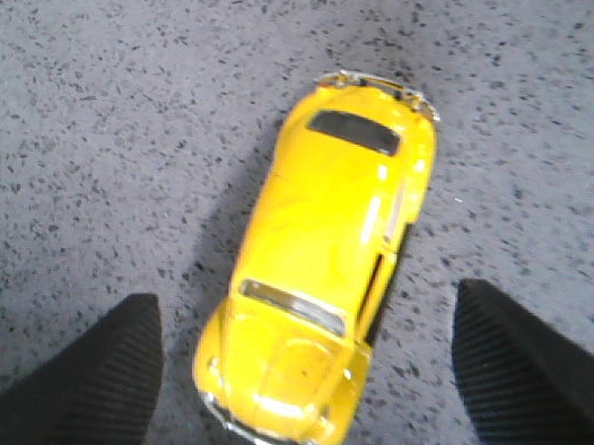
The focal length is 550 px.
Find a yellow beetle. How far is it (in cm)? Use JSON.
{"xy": [323, 262], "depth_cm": 14.9}
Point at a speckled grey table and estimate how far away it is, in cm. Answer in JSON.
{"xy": [95, 103], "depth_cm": 20.9}
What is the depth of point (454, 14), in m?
0.194
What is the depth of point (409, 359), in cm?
17.5
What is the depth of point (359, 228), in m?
0.151
